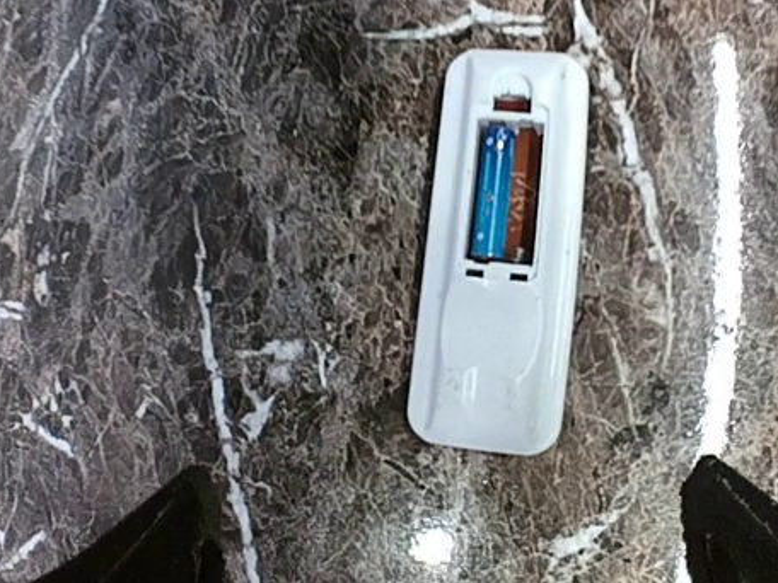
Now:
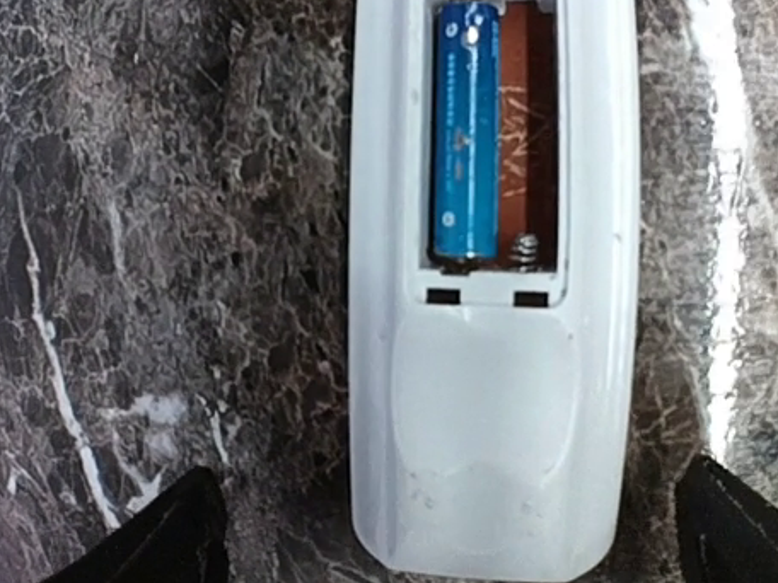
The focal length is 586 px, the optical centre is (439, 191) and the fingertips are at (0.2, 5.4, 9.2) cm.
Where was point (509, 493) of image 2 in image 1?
[500, 383]
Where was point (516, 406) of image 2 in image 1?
[507, 333]
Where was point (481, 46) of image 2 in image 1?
[504, 151]
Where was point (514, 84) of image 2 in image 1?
[519, 171]
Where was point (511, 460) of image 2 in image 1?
[502, 364]
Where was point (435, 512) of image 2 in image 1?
[459, 393]
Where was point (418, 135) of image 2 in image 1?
[468, 193]
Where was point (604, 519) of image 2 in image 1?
[554, 409]
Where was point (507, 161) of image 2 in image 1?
[513, 211]
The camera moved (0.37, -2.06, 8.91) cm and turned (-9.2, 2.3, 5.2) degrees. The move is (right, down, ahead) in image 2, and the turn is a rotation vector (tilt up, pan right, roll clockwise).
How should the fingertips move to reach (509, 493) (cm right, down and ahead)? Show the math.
In image 1: (500, 383)
Lens distortion: too large to triangulate
Depth ≈ 8.7 cm
Right of the camera ≈ 1.2 cm
Down from the camera ≈ 5.0 cm
Offset = (right, down, depth) − fingertips = (1.2, 5.0, 8.7) − (0.2, 5.4, 9.2) = (1.0, -0.4, -0.5) cm
Would closing now pinch that exact spot? yes
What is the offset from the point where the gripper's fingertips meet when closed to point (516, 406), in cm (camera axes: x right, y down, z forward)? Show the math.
In image 1: (507, 333)
Lens distortion: small
With the camera's turn undone = (507, 333) rotated by (9.2, -2.3, -5.2) degrees = (490, 231)
Disparity in y = 231 − 406 = -175 px
Pixels from centre = 231 − 191 = 40 px
Depth = (focal length × move down − pixels from centre × move ahead) / disparity = (586 × (-2.06) − 40 × 8.91) / (-175) = (-1207.16 − 356.4) / (-175) = -1563.56 / (-175) = 8.9 cm
Right of the camera ≈ 1.2 cm
Down from the camera ≈ 3.5 cm
Offset = (right, down, depth) − fingertips = (1.2, 3.5, 8.9) − (0.2, 5.4, 9.2) = (1.0, -1.9, -0.3) cm
Would closing now pinch that exact spot? no
